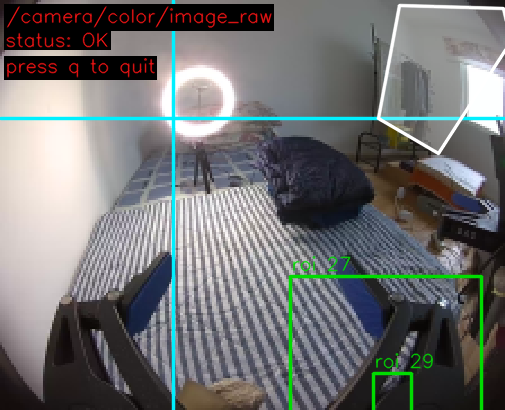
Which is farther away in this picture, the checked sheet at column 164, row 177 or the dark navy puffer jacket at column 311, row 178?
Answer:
checked sheet
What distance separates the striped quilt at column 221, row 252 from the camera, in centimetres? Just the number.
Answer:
44.6
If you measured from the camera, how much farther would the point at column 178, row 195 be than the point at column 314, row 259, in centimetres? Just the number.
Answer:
30.1
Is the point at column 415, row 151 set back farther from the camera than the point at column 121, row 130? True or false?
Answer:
True.
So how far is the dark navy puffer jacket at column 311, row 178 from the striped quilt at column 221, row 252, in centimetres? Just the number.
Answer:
28.5
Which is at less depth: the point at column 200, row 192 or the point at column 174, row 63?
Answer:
point at column 200, row 192
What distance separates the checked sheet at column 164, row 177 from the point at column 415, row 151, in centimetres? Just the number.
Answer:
302.7
